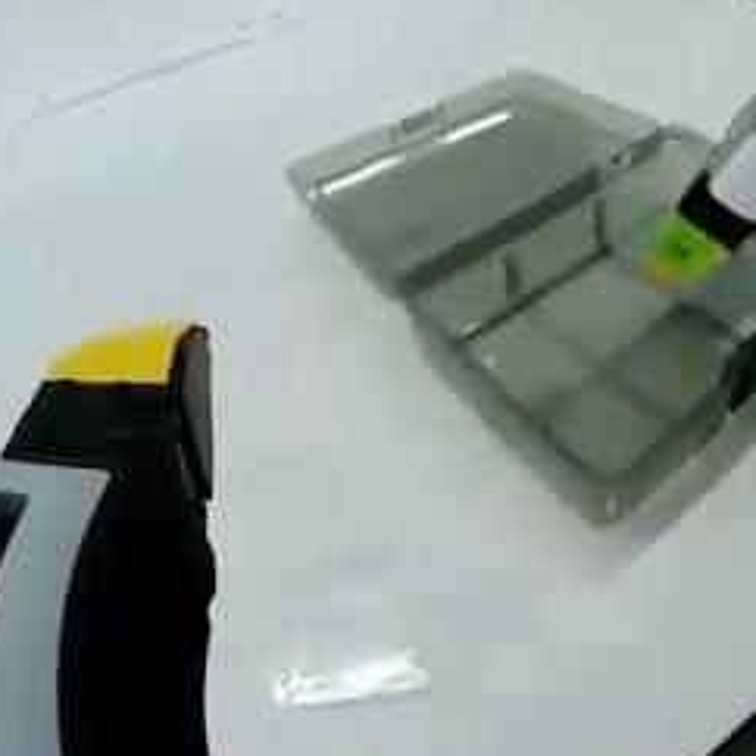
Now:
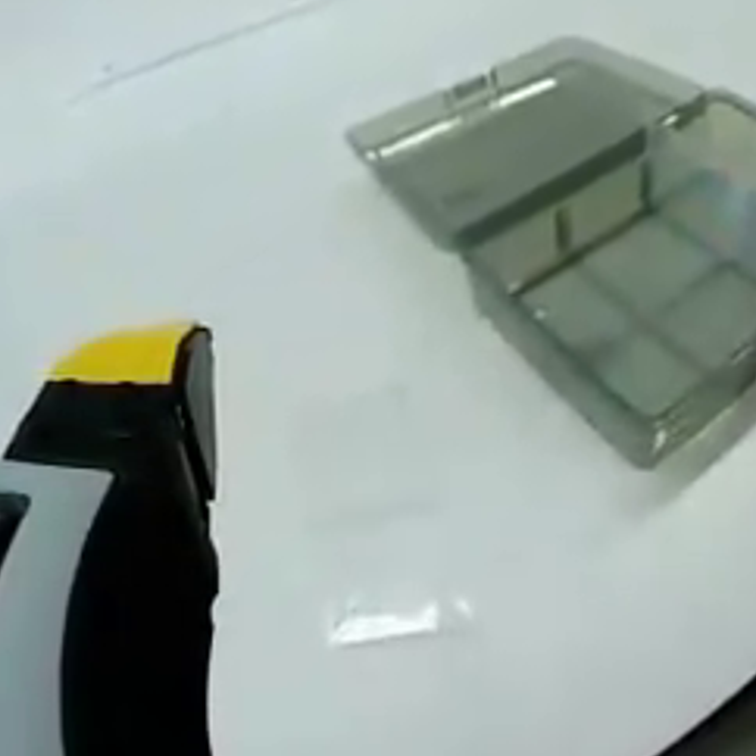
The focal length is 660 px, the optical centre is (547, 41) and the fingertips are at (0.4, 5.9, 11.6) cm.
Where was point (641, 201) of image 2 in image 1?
[596, 242]
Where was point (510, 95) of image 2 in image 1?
[458, 130]
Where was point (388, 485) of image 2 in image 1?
[336, 542]
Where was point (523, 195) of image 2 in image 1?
[471, 236]
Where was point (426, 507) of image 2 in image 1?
[375, 566]
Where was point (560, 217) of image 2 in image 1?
[510, 259]
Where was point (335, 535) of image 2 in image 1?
[286, 595]
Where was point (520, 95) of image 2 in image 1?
[468, 130]
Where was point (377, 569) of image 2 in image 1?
[331, 629]
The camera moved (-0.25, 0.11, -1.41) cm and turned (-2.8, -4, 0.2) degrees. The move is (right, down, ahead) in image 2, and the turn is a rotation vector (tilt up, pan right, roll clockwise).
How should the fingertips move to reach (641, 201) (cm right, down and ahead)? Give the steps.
Same point in image 1: (596, 242)
Lens distortion: small
With the camera's turn undone = (596, 242) rotated by (2.8, 4, -0.2) degrees = (642, 208)
Shift in y = 208 - 201 = 7 px, too small to triangulate
Depth ≈ 31.7 cm
Right of the camera ≈ 4.7 cm
Down from the camera ≈ 7.9 cm
Offset = (right, down, depth) - fingertips = (4.7, 7.9, 31.7) - (0.4, 5.9, 11.6) = (4.3, 2.0, 20.1) cm
Would the fingertips close on that exact spot? no
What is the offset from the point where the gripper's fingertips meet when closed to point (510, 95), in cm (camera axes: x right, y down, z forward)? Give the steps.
Same point in image 1: (458, 130)
Lens distortion: small
With the camera's turn undone = (458, 130) rotated by (2.8, 4, -0.2) degrees = (505, 97)
Shift in x = 505 - 510 = -5 px, too small to triangulate
Depth ≈ 37.1 cm
Right of the camera = (x - centre x) * depth / focal length = (510 - 547) * 37.1 / 660 = -2.1 cm
Down from the camera = (y - centre y) * depth / focal length = (95 - 41) * 37.1 / 660 = 3.0 cm
Offset = (right, down, depth) - fingertips = (-2.1, 3.0, 37.1) - (0.4, 5.9, 11.6) = (-2.5, -2.9, 25.5) cm
Would the fingertips close on that exact spot? no
